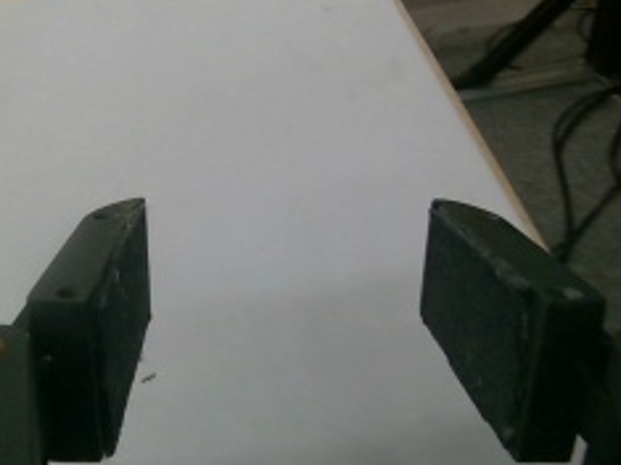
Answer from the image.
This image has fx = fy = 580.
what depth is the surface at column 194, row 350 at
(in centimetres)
Approx. 15.7 cm.

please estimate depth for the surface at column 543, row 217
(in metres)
Approx. 1.092 m.

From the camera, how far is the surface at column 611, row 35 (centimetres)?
Approx. 127.2 cm.

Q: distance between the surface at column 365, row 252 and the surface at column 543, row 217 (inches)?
Approx. 39.4 in.

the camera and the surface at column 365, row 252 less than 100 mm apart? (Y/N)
N.

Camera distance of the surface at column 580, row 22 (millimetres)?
Approx. 1494 mm.

